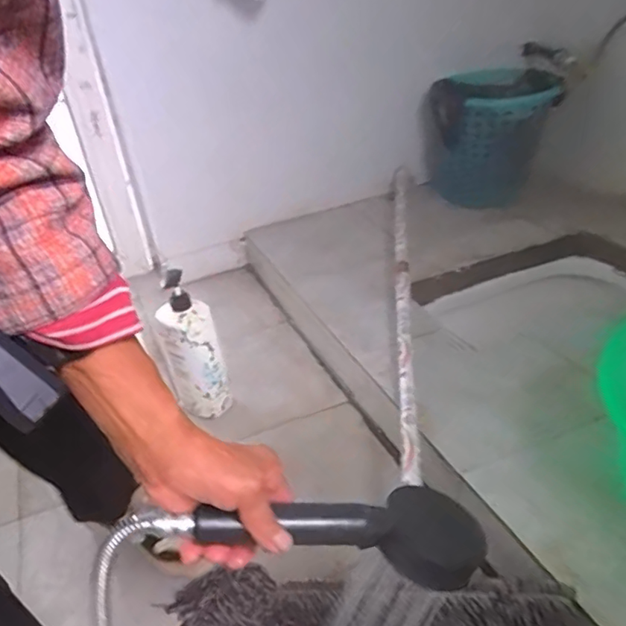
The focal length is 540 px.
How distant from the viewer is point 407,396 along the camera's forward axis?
2.678ft

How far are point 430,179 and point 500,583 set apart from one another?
4.063 feet

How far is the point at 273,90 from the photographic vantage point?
177.5cm

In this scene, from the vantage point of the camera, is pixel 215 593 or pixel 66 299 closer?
pixel 66 299

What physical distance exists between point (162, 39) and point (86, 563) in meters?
1.49

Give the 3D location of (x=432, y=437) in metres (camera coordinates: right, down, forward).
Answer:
(0.173, 0.184, 0.782)

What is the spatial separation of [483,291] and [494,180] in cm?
42.6

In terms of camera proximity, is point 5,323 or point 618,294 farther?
point 618,294

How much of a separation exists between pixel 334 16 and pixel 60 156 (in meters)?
1.59

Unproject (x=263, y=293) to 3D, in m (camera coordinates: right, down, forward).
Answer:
(-0.123, -0.040, 1.335)

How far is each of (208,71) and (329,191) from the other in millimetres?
506

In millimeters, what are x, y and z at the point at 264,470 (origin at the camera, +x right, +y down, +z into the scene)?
(-34, 110, 365)

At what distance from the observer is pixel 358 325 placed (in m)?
1.05

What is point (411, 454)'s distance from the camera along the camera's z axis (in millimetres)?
728

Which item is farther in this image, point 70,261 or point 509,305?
point 509,305

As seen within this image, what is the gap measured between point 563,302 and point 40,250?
1194 millimetres

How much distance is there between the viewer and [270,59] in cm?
175.5

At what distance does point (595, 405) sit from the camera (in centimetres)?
83.0

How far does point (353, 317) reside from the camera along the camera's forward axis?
1077 millimetres

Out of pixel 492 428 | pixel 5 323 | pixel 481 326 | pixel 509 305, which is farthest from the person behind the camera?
pixel 509 305

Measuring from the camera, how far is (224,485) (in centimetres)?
34.9

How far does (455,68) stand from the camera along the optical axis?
5.095 ft

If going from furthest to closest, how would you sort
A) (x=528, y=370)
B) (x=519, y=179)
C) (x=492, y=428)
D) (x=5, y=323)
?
(x=519, y=179) → (x=528, y=370) → (x=492, y=428) → (x=5, y=323)
